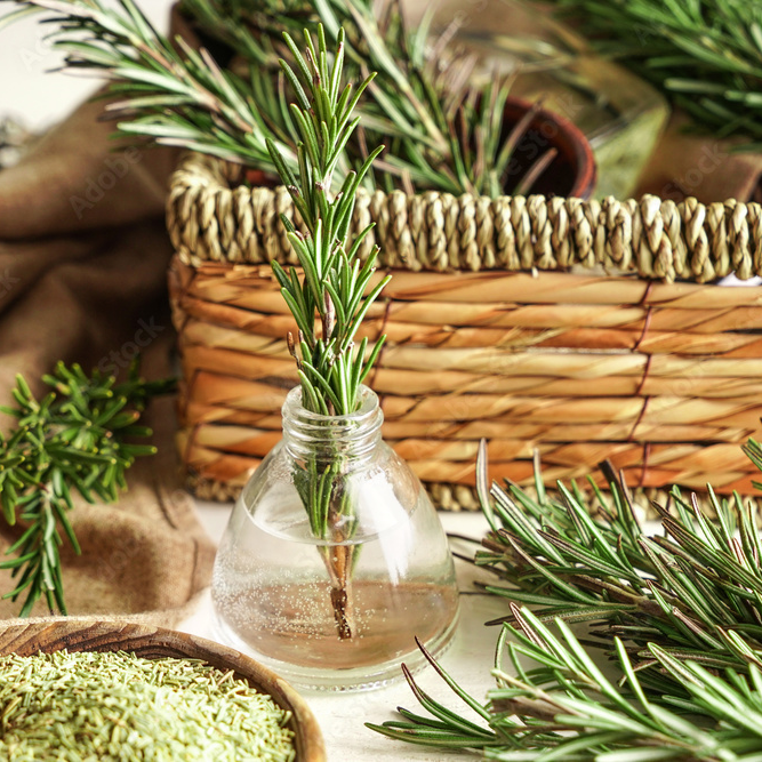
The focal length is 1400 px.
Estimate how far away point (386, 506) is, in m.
0.473
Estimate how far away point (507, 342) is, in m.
0.528
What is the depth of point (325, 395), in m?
0.461
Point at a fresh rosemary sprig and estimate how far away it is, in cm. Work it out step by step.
Location: (328, 287)
Edge pixels: (319, 26), (342, 639)
Size in pixels = √((342 - 319)² + (639 - 26)²) = 613 px
Real size ≈ 19.7 cm
Distance from the camera = focal length × real size / size in pixels = 1400 × 19.7 / 613 = 45.0 cm
